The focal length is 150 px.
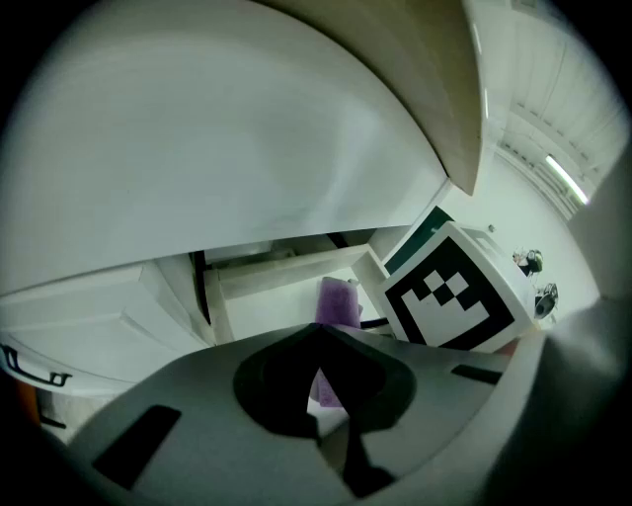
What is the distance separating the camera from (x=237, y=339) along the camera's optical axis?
0.470ft

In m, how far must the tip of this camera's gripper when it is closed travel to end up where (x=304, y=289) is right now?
0.116

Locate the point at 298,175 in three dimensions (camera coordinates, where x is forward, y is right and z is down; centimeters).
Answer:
(5.6, -0.8, -3.0)

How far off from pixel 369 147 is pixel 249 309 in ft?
0.646

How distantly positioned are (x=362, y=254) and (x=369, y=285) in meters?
0.058

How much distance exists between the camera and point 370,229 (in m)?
0.276

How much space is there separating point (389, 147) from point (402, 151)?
0.62 inches

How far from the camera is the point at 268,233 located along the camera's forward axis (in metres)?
0.072

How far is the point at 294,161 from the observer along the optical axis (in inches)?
1.97

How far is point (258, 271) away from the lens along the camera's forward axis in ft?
0.486

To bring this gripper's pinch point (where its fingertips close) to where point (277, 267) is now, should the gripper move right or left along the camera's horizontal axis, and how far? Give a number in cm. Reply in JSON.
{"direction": "left", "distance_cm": 5.2}

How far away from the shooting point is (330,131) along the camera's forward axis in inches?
1.83

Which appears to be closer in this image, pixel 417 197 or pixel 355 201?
pixel 355 201

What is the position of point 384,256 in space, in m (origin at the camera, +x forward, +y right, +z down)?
(0.263, 0.124, 0.010)

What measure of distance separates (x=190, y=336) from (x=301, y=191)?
166 mm

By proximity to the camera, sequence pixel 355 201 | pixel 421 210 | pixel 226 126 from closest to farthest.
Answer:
pixel 226 126
pixel 355 201
pixel 421 210

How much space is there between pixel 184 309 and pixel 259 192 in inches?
4.34

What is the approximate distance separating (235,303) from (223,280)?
54 mm

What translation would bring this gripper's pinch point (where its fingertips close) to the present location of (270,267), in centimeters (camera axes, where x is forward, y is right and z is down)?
(4.6, -5.9, -3.6)

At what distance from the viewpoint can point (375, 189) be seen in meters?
0.091

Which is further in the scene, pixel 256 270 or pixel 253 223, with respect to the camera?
pixel 256 270

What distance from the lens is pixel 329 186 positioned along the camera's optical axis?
69 millimetres

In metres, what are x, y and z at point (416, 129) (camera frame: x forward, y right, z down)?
(0.063, 0.058, -0.071)

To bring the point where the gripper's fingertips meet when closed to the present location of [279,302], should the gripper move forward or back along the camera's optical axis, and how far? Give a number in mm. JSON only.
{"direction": "forward", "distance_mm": 83}

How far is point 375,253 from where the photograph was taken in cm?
27.5

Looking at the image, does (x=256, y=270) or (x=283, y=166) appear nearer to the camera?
(x=283, y=166)

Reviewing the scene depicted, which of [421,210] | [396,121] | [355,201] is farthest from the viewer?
[421,210]
